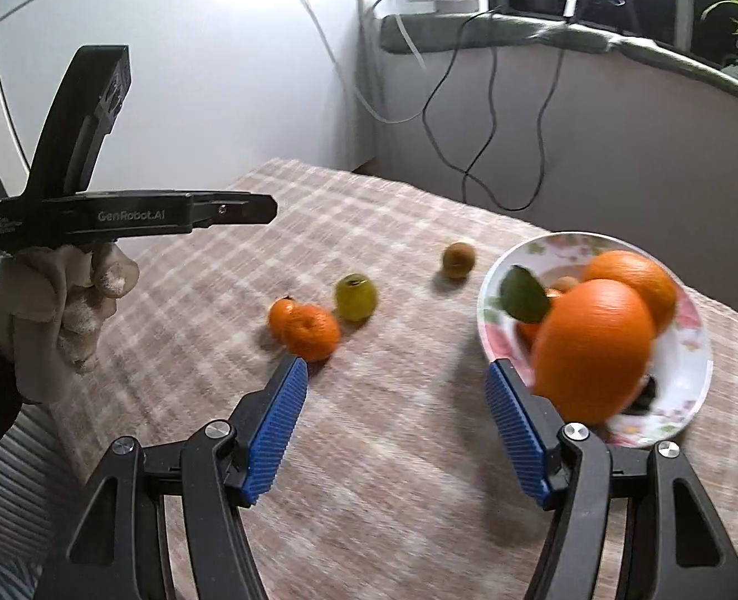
**Question:** Depth reading at the brown fruit at column 459, row 259? Round it.
**Answer:** The depth is 10 inches.

**Question:** Identify whichever of the green fruit at column 356, row 296 and the spot at pixel column 620, row 402 lies farther from the camera.
**Answer:** I think the green fruit at column 356, row 296.

**Question:** Which has the larger depth value, the spot at pixel column 583, row 176 or the spot at pixel column 577, row 264?
**Answer:** Farther: the spot at pixel column 583, row 176

**Question:** From the camera's point of view, is the spot at pixel column 215, row 112 more than 30 inches away? (Y/N)
**Answer:** N.

**Question:** Which is farther from the spot the photo was taken from, the spot at pixel column 586, row 230 or the spot at pixel column 132, row 97?
**Answer:** My answer is the spot at pixel column 586, row 230.

